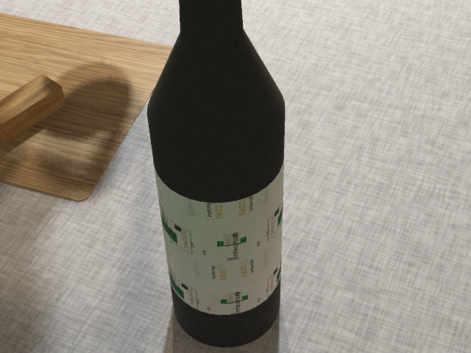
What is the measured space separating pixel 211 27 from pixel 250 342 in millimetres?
253

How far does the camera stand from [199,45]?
40.9 centimetres

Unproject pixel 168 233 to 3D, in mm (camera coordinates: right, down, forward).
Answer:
(-40, 35, 505)

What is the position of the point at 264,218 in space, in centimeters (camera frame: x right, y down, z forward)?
(1.7, 2.4, 48.5)

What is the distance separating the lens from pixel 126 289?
60.4 centimetres

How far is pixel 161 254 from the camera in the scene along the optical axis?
625mm

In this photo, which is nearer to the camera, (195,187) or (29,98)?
(195,187)

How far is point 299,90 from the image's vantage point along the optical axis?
0.748 m

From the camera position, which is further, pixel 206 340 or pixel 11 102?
pixel 11 102

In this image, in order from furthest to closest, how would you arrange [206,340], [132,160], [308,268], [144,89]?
[144,89] → [132,160] → [308,268] → [206,340]

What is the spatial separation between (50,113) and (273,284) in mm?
292

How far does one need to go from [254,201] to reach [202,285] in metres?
0.082

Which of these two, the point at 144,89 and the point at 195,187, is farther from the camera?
the point at 144,89

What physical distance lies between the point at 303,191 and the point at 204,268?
0.180 m

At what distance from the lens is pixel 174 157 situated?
0.443 m

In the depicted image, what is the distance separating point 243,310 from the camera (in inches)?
21.27

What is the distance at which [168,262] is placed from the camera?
0.542 metres

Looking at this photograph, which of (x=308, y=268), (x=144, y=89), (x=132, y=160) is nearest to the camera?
(x=308, y=268)

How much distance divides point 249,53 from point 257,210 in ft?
0.317

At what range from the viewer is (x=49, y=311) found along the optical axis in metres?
0.593

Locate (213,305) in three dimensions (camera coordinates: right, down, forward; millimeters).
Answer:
(-14, 82, 533)

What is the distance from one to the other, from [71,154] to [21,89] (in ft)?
0.260

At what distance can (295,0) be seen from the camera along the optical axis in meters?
0.841
